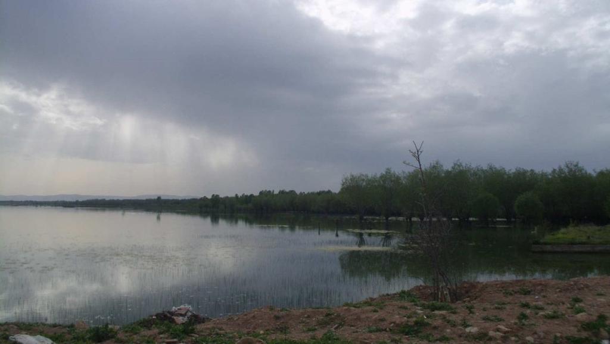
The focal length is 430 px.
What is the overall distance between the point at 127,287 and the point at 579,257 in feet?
86.9

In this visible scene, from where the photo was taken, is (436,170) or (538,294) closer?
(538,294)

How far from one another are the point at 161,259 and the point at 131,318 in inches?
535

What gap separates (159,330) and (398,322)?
216 inches

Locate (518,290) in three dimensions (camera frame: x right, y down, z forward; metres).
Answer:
(6.26, 3.47, 12.48)

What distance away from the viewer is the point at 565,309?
366 inches

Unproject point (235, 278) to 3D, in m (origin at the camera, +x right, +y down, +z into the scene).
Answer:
(-3.44, 5.25, 21.09)

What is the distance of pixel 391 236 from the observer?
4647 centimetres

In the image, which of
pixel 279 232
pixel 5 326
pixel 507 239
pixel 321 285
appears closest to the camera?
pixel 5 326

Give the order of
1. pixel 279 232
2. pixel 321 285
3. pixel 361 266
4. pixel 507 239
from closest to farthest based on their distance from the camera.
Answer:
1. pixel 321 285
2. pixel 361 266
3. pixel 507 239
4. pixel 279 232

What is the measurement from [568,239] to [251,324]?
28.2m

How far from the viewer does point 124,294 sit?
17.4 m

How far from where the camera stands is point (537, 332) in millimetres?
7766

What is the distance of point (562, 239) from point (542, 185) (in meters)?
34.6

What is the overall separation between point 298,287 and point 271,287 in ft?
3.91

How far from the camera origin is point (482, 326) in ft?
27.1

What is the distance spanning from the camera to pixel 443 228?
1378 cm

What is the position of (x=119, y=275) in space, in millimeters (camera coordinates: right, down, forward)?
(-9373, 5236, 21516)

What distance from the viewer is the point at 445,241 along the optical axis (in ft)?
45.8

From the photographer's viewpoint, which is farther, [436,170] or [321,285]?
[436,170]

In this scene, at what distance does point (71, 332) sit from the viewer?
10.2m

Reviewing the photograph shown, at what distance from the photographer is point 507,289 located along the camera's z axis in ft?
42.1
